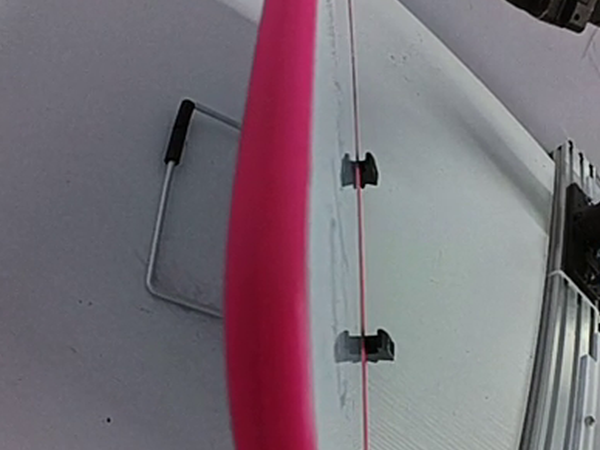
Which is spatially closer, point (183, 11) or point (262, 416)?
point (262, 416)

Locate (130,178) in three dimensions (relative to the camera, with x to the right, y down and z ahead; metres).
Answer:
(-0.112, -0.031, 0.336)

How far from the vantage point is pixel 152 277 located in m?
0.312

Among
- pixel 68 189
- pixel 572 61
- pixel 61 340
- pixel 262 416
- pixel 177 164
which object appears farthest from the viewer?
pixel 572 61

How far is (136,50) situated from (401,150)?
0.896ft

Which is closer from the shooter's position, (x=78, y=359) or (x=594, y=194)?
(x=78, y=359)

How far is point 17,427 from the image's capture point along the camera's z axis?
0.746ft

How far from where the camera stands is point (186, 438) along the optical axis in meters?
0.273

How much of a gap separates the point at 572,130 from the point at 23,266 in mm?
789

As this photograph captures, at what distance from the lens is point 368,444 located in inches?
13.10

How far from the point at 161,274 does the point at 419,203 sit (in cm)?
27.2

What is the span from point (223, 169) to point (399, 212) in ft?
0.567

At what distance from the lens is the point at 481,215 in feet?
1.790

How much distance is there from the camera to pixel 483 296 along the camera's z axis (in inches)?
18.90

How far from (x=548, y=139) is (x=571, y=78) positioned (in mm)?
116

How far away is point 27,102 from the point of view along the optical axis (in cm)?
31.7

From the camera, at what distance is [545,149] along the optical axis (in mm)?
799

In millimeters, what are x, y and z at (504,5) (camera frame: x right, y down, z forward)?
(296, -325, 687)

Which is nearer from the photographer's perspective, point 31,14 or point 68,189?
point 68,189

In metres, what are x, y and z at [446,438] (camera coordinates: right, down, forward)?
(0.110, 0.164, 0.370)

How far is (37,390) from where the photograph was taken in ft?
0.797

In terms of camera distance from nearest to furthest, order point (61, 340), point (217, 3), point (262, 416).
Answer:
point (262, 416)
point (61, 340)
point (217, 3)

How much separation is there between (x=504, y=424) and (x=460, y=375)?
6.6 centimetres
